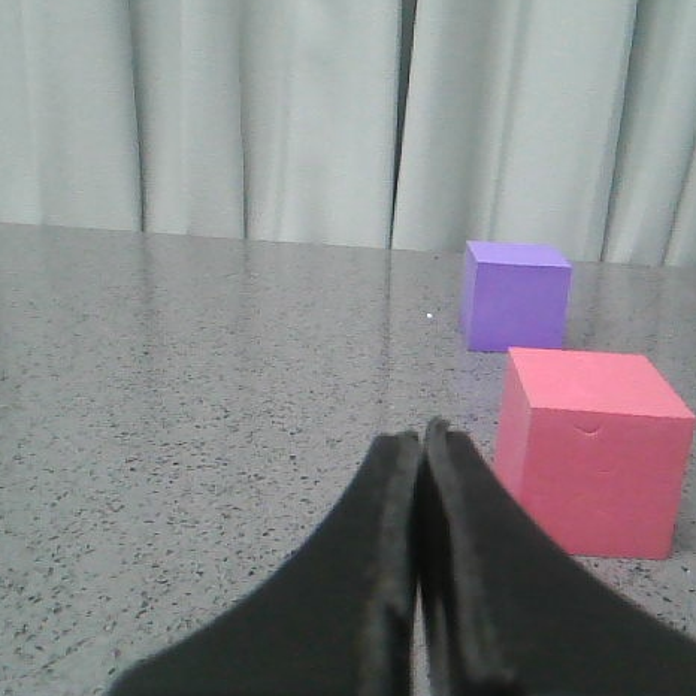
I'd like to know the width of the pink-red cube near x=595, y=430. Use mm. Around 75mm, I'd say.
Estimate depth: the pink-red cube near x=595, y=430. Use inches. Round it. 10in, roughly.
